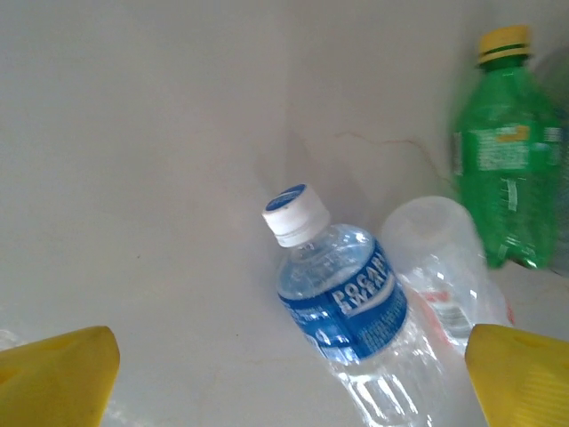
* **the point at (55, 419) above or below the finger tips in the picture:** below
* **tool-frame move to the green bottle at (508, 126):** 5 in right, then 1 in up, then 6 in forward
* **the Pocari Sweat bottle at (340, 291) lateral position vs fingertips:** 1 in right
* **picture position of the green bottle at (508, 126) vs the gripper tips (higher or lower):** higher
